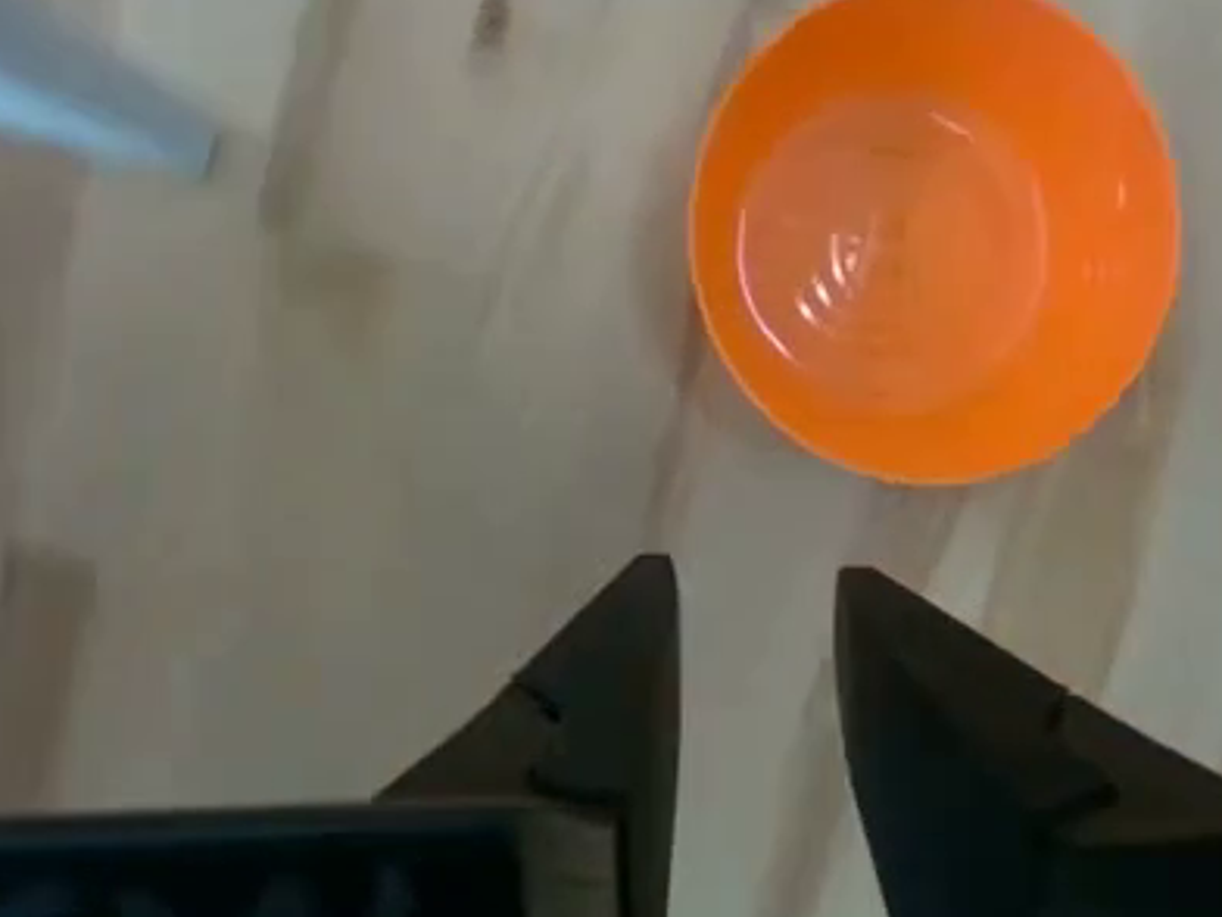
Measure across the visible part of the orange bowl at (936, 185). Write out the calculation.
True span ≈ 11.8 cm
Edge pixels: (690, 227), (1176, 227)
Span in pixels = 1176 - 690 = 486 px
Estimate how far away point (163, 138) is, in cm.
23.3
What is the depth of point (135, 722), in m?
0.270
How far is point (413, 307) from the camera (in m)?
0.269
